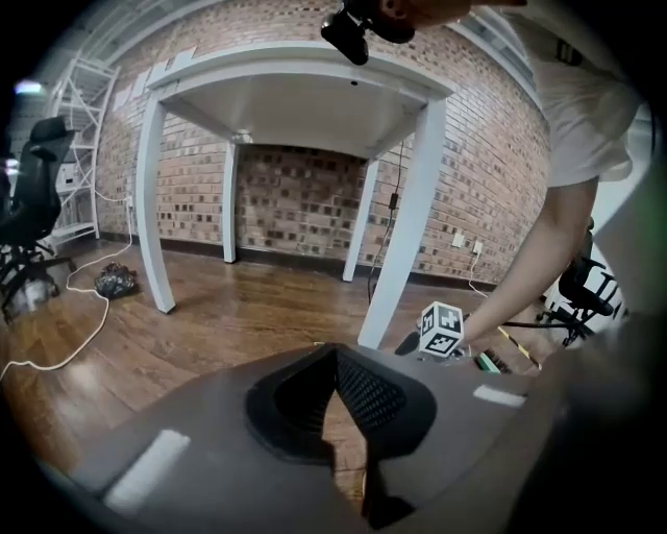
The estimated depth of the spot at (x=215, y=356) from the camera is 13.1 inches.
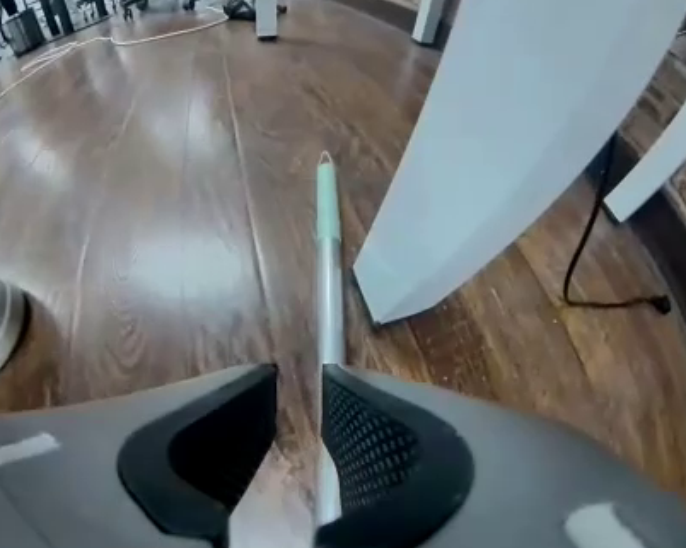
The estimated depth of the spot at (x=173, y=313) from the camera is 6.8 inches.
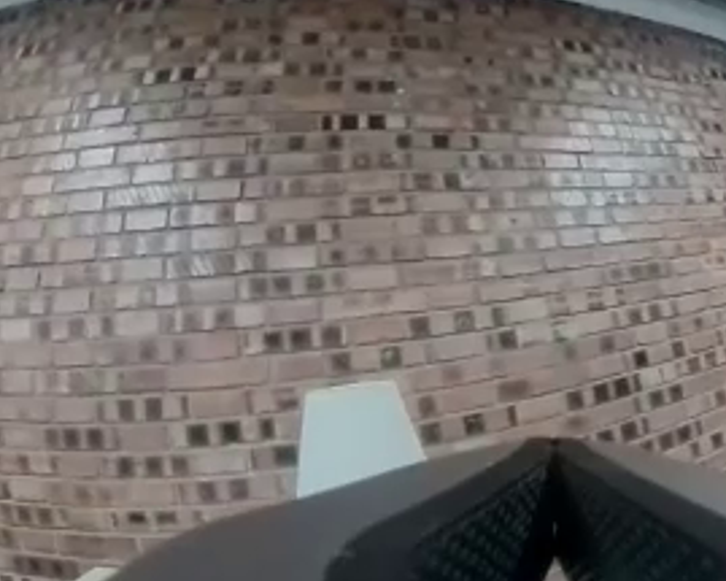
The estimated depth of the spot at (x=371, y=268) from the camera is 38.8 inches.
